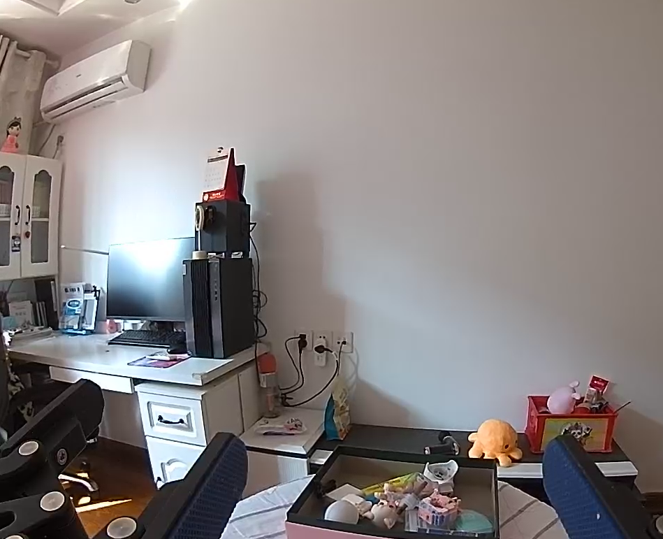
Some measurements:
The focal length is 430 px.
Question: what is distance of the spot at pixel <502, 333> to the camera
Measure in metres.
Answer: 1.58 metres

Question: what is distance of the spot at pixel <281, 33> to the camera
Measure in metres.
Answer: 1.86 metres

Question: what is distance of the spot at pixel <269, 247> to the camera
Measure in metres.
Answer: 1.85 metres

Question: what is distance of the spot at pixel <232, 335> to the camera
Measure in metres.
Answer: 1.61 metres

